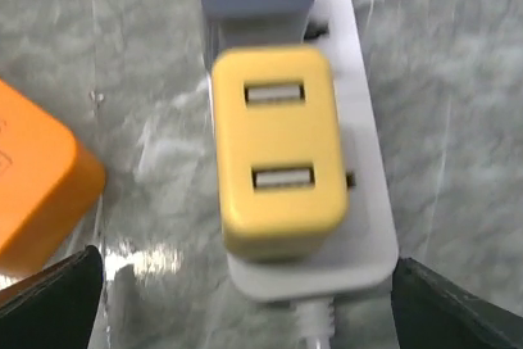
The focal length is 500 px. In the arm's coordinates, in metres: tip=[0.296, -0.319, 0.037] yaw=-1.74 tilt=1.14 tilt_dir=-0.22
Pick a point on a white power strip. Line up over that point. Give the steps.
White power strip: pixel (358, 257)
Where the gripper would land: (246, 265)
Offset right in the image ≈ 0.031 m
Offset up in the image ≈ 0.002 m
Image right, in the arm's axes = (cos(yaw), sin(yaw)) = (cos(-1.74), sin(-1.74)) = (-0.168, -0.986)
Image up, in the arm's axes = (-sin(yaw), cos(yaw)) = (0.986, -0.168)
Move = offset right * image right + offset up * image up = 0.031 * (-0.168, -0.986) + 0.002 * (0.986, -0.168) = (-0.003, -0.031) m
New position = tip + move = (0.296, -0.319) + (-0.003, -0.031) = (0.293, -0.350) m
Length of the move = sqrt((-0.003)^2 + (-0.031)^2) = 0.031 m
Lined up already (within 0.02 m)? 0.031 >= 0.02, so no
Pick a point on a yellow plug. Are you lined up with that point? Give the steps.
Yellow plug: pixel (281, 167)
Where the gripper would land: (246, 265)
Offset right in the image ≈ 0.004 m
Offset up in the image ≈ 0.013 m
Image right, in the arm's axes = (cos(yaw), sin(yaw)) = (cos(-1.74), sin(-1.74)) = (-0.168, -0.986)
Image up, in the arm's axes = (-sin(yaw), cos(yaw)) = (0.986, -0.168)
Move = offset right * image right + offset up * image up = 0.004 * (-0.168, -0.986) + 0.013 * (0.986, -0.168) = (0.012, -0.006) m
New position = tip + move = (0.296, -0.319) + (0.012, -0.006) = (0.308, -0.325) m
Length of the move = sqrt(0.012^2 + (-0.006)^2) = 0.013 m
Lined up (within 0.02 m)? 0.013 < 0.02, so yes
